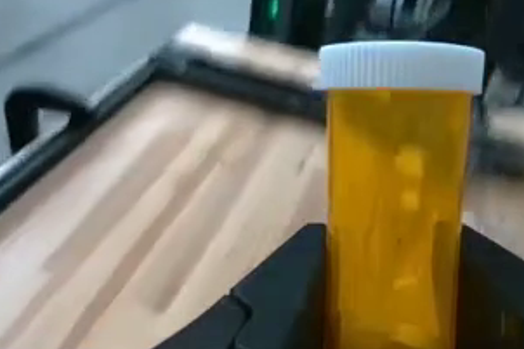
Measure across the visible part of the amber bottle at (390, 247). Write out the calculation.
Physical size: about 2.1 cm
Opposite edges: (327, 247), (458, 247)
Size in pixels = 458 - 327 = 131 px
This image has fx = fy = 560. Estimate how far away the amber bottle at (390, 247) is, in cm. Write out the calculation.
Distance = focal length * physical size / size in pixels = 560 * 2.1 / 131 = 9.0 cm
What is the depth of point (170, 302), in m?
0.462
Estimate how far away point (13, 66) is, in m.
2.422
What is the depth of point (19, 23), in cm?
275.2
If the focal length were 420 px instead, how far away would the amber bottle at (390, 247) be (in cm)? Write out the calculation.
Distance = focal length * physical size / size in pixels = 420 * 2.1 / 131 = 6.7 cm
